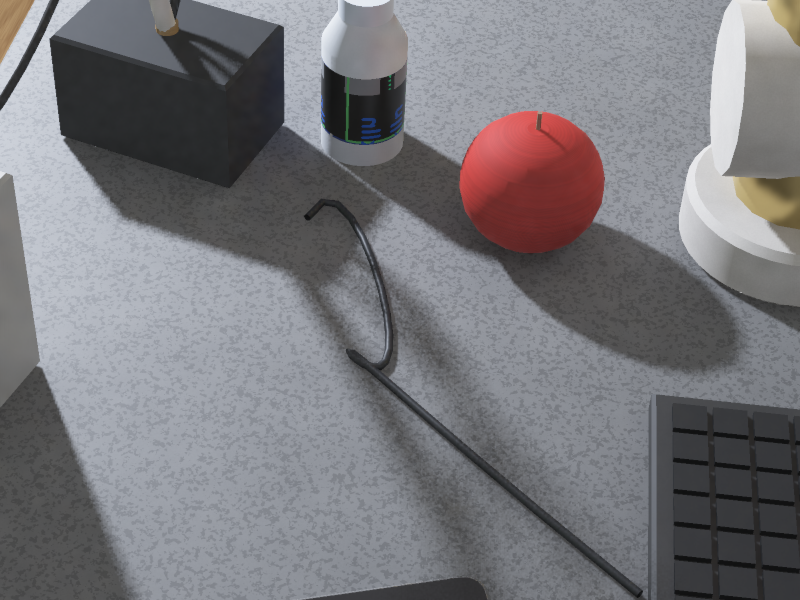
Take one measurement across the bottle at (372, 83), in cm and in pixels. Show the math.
True size ≈ 4.6 cm
Edge pixels: (321, 83), (405, 83)
Size in the image = 405 - 321 = 84 px
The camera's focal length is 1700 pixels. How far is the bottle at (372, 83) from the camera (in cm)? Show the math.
Depth = focal length · true size / size in the image = 1700 · 4.6 / 84 = 93.1 cm
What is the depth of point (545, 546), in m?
0.76
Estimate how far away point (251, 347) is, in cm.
84.3
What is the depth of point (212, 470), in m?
0.78
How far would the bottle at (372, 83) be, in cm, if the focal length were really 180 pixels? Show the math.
Depth = focal length · true size / size in the image = 180 · 4.6 / 84 = 9.9 cm
